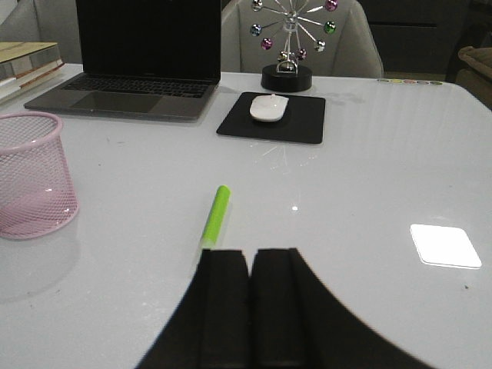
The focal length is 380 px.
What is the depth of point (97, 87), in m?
0.736
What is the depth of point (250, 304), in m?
0.092
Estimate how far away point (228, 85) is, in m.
0.794
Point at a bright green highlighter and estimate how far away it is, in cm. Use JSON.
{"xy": [215, 214], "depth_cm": 38.6}
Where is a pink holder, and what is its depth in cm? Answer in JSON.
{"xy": [32, 175], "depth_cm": 34.7}
